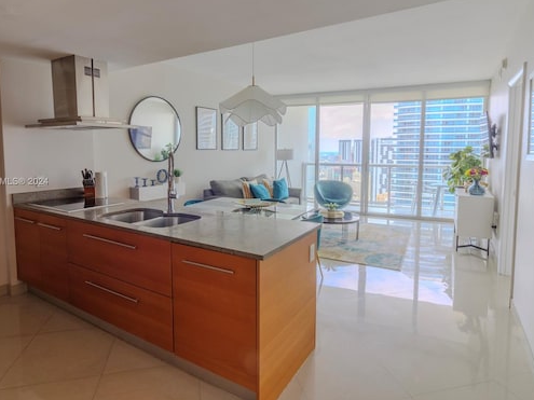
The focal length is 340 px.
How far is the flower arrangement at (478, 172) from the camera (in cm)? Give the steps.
Edge pixels: (464, 174), (488, 174)
Real size ≈ 30.5 cm
Apparent size = 488 - 464 = 24 px
Depth = focal length * real size / apparent size = 340 * 30.5 / 24 = 432.1 cm
